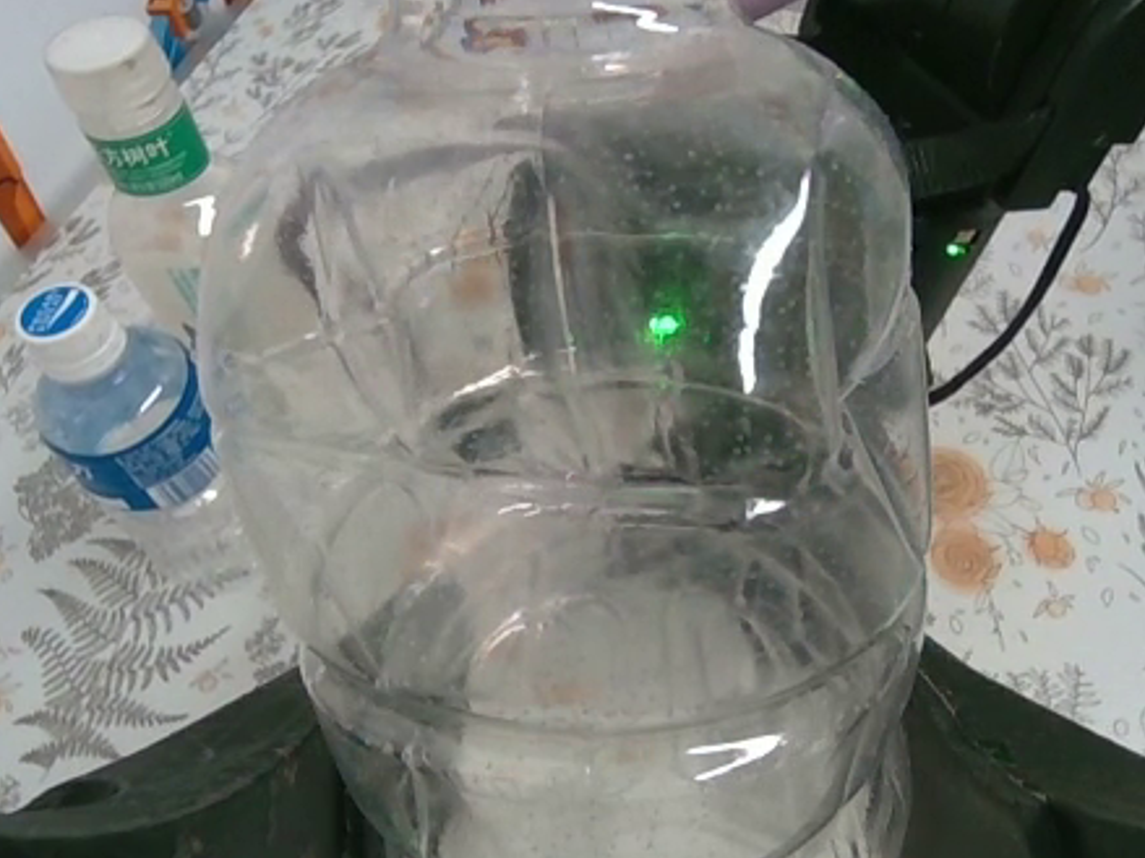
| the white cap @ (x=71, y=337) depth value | 0.360 m |
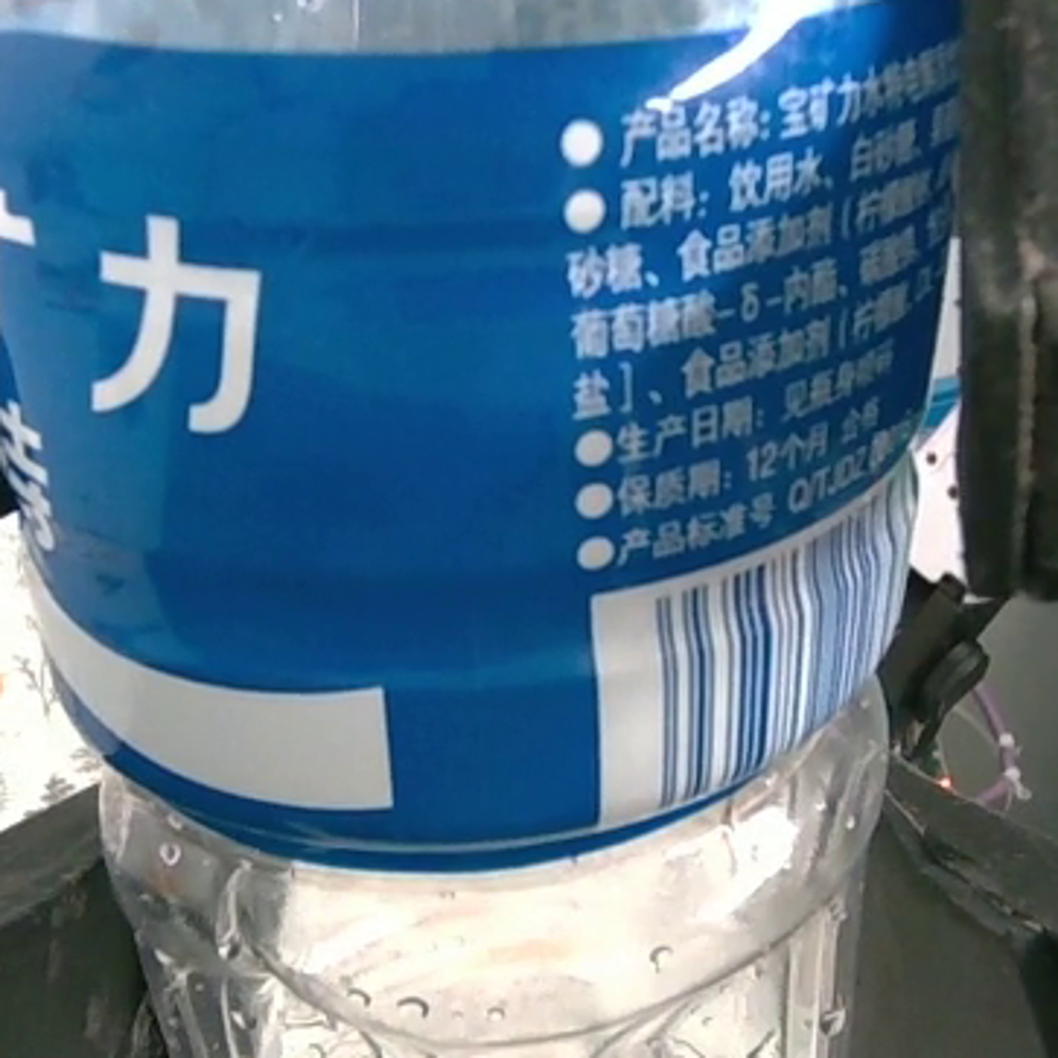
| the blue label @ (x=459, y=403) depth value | 0.055 m |
